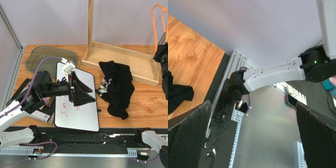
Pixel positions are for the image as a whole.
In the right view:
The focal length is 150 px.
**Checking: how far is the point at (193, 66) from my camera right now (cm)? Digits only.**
61.0

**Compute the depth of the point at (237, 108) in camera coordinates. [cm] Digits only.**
63.0

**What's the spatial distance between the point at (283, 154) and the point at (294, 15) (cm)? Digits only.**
60.6

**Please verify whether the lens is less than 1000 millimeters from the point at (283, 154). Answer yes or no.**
Yes

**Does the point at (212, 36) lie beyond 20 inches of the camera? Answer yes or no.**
Yes

